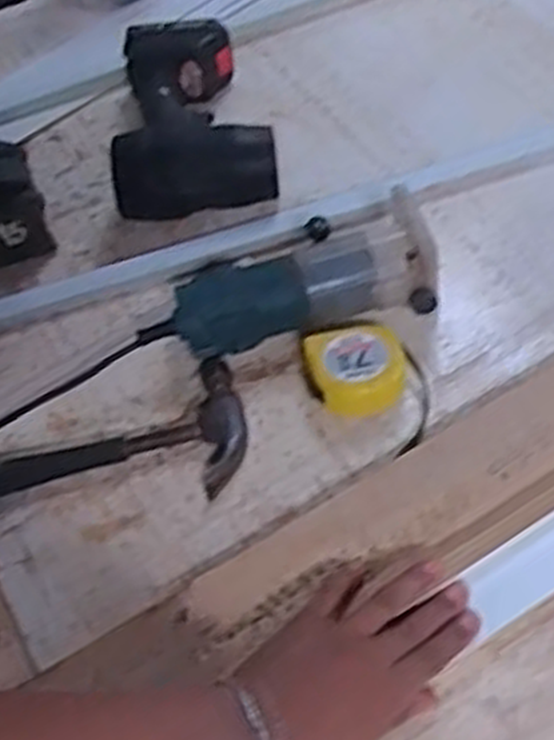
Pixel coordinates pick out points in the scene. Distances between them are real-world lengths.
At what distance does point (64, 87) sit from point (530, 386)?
676 mm

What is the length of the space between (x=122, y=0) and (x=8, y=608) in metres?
0.820

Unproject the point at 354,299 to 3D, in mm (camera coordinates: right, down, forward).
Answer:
(66, -61, 810)

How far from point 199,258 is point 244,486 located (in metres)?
0.245

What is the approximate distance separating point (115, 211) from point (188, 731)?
58.3cm

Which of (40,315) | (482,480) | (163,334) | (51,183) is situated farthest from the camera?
(51,183)

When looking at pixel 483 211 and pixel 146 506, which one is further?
pixel 483 211

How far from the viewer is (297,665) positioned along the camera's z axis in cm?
59.4

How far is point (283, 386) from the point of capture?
0.811 metres

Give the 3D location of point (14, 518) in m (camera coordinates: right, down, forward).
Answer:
(-0.203, 0.113, 0.764)

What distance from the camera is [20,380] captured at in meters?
0.858

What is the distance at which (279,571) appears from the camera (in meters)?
0.684

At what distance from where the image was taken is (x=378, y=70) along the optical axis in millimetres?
1085

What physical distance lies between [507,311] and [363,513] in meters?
0.244

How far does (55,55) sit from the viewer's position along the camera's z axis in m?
1.152

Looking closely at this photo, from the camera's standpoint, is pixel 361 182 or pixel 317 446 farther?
pixel 361 182

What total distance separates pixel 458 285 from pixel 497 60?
0.348 metres

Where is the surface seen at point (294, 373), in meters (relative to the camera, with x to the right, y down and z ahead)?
(0.015, 0.001, 0.821)

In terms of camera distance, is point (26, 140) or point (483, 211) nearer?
point (483, 211)

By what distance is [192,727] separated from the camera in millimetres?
515

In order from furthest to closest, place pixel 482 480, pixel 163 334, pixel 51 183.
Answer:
pixel 51 183, pixel 163 334, pixel 482 480

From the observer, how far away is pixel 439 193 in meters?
0.930

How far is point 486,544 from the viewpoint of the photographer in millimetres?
670
